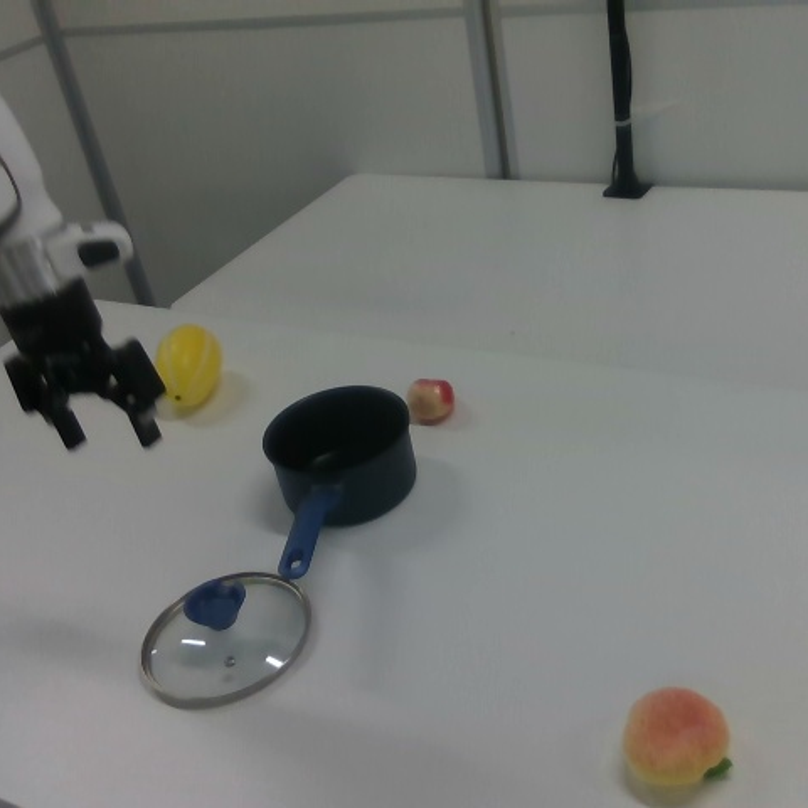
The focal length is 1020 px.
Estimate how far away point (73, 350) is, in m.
0.902
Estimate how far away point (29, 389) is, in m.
0.952
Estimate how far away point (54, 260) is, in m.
0.852
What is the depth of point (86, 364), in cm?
90.5
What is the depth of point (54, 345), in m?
0.878
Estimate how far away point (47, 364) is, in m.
0.923
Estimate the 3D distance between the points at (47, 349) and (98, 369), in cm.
4.6
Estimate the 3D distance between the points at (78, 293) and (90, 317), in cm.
2.3
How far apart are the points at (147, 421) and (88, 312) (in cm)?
11.0
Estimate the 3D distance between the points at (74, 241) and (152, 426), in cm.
17.9
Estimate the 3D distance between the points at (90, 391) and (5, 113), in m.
0.246
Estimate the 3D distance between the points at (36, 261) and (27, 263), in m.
0.007
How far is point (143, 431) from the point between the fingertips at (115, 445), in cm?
5.3
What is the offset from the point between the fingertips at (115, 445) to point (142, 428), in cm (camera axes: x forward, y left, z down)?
-3.5, -3.7, -1.7
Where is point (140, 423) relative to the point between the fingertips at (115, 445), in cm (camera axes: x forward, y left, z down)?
-3.8, -3.6, -2.1
